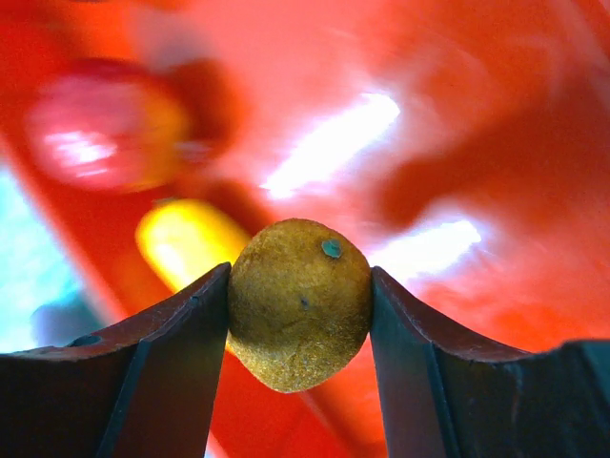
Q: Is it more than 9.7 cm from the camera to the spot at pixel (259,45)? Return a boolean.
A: True
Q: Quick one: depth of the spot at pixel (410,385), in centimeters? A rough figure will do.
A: The camera is separated from the spot at pixel (410,385) by 8 cm.
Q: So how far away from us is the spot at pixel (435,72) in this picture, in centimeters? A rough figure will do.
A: The range from the camera to the spot at pixel (435,72) is 16 cm.
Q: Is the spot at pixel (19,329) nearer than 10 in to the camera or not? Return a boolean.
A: False
